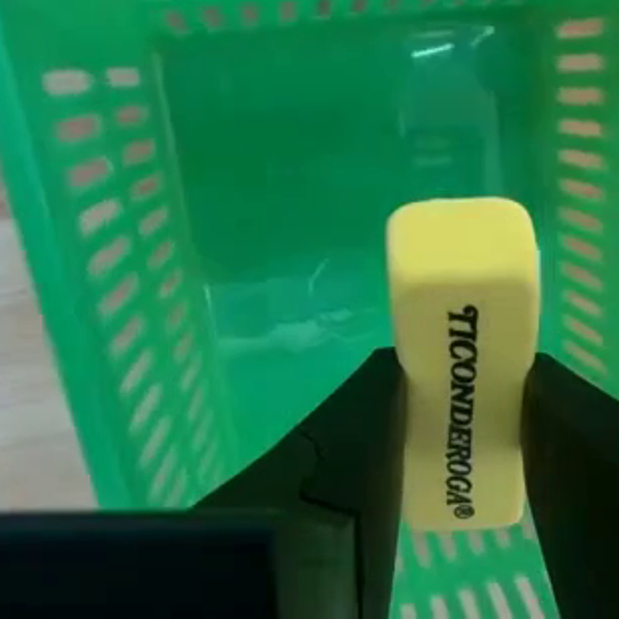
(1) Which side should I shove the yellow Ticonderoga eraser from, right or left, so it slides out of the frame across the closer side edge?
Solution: left
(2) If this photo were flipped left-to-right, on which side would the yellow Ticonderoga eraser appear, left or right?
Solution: left
